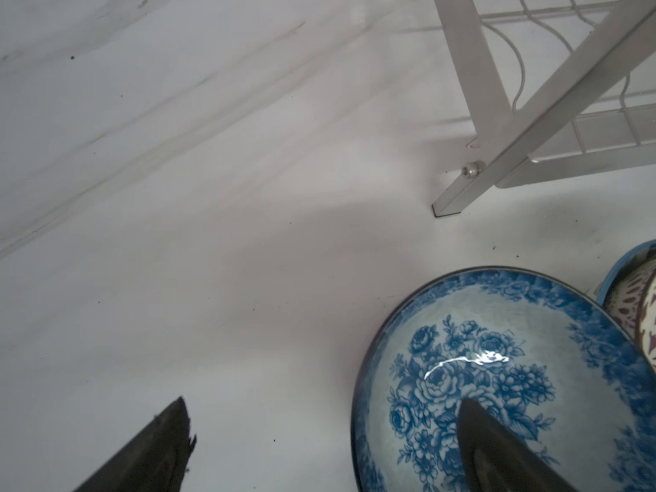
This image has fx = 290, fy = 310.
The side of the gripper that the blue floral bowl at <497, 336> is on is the right.
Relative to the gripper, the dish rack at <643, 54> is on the right.
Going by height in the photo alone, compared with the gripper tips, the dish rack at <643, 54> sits higher.
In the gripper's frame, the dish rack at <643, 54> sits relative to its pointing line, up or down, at 9.8 centimetres up.
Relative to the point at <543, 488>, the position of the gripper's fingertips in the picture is higher.
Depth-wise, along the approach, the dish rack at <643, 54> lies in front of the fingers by 4.1 centimetres.
